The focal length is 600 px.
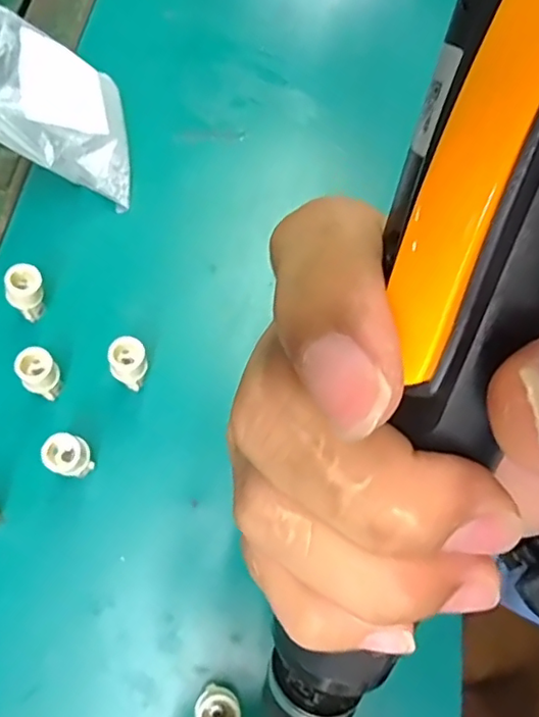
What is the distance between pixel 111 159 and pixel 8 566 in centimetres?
25.6

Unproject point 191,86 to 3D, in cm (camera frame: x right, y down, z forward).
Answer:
(-5.9, -20.4, 44.0)

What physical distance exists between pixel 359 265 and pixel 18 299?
11.75 inches

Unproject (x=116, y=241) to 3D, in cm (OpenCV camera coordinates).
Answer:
(-10.2, -7.8, 39.4)

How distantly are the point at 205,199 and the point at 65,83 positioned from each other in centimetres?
11.5

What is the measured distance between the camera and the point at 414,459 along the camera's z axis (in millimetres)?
100

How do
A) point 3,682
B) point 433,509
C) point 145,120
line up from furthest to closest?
point 145,120 > point 3,682 > point 433,509

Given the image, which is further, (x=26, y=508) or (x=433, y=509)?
(x=26, y=508)

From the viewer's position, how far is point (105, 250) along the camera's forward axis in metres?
0.39

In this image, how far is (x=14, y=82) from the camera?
349 millimetres

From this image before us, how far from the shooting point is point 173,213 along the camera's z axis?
0.41 meters

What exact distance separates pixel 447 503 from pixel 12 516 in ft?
0.95

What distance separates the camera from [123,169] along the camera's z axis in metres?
0.40

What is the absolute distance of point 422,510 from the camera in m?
0.10

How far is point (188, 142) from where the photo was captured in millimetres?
426

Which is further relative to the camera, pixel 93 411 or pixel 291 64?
pixel 291 64

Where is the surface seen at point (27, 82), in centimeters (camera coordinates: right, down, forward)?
(-14.8, -16.9, 35.4)

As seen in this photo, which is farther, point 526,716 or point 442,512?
point 526,716

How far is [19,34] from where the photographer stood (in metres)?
0.36

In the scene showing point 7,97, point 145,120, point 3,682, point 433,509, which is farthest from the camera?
point 145,120

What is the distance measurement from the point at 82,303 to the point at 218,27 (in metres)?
0.26

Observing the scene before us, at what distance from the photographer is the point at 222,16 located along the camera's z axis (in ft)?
1.53

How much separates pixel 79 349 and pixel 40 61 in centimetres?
18.2
